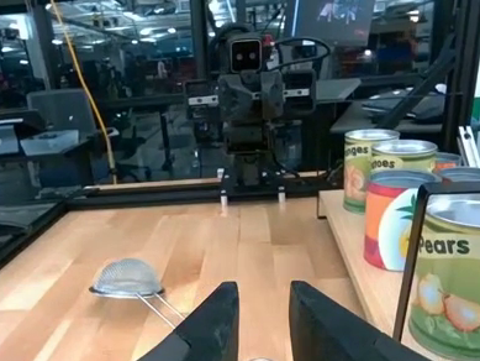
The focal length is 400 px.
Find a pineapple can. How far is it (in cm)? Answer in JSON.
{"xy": [395, 184], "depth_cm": 38.1}
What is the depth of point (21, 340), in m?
0.403
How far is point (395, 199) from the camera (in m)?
0.361
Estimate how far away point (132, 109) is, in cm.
355.1
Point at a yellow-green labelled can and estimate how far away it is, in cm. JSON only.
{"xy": [362, 140], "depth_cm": 50.0}
